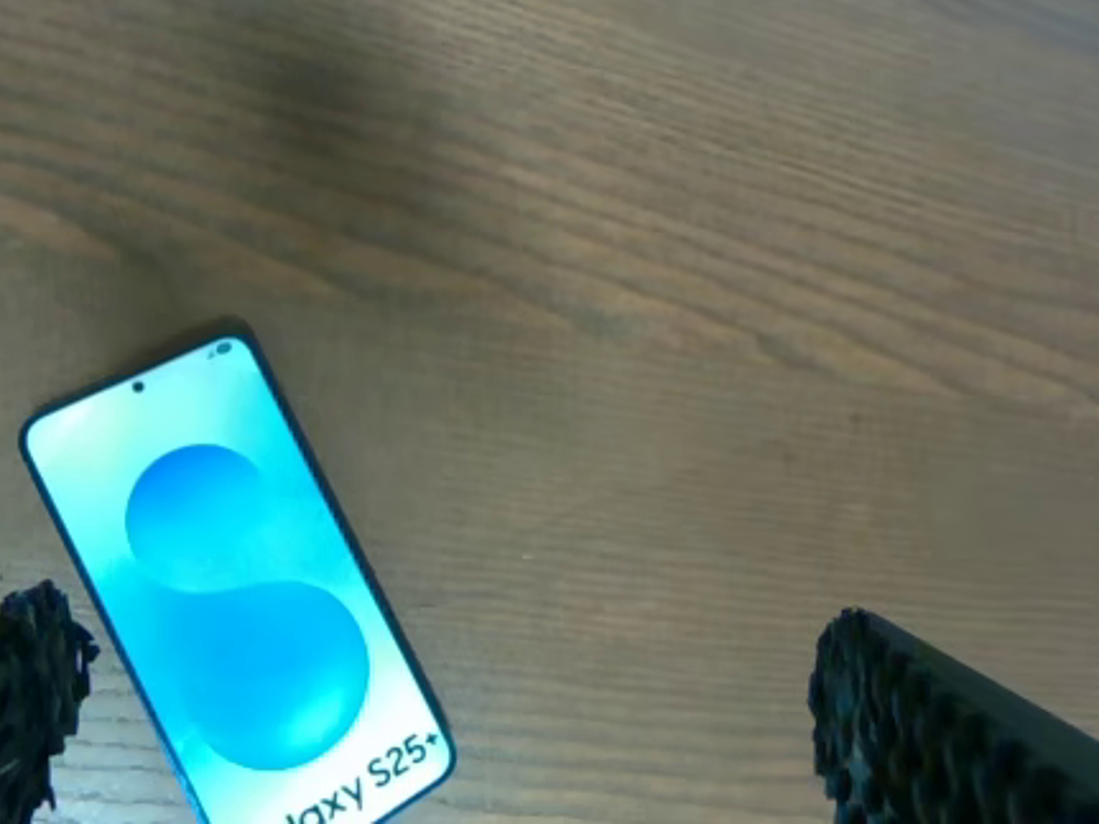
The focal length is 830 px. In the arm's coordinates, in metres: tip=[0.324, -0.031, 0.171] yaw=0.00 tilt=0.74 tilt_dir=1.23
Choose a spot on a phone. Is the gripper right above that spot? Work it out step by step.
Phone: pixel (177, 475)
Where the gripper would land: (278, 596)
Error right in the picture ≈ -0.033 m
Error up in the picture ≈ 0.036 m
Picture right, in the arm's axes = (cos(yaw), sin(yaw)) = (cos(0.00), sin(0.00)) = (1.000, 0.000)
Picture up, in the arm's axes = (-sin(yaw), cos(yaw)) = (0.000, 1.000)
Move = error right · picture right + error up · picture up = -0.033 · (1.000, 0.000) + 0.036 · (0.000, 1.000) = (-0.033, 0.036) m
Target = tip + move = (0.324, -0.031) + (-0.033, 0.036) = (0.291, 0.005) m
Distance to move = √((-0.033)² + 0.036²) = 0.049 m
Lined up (within 0.02 m)? 0.049 ≥ 0.02, so no
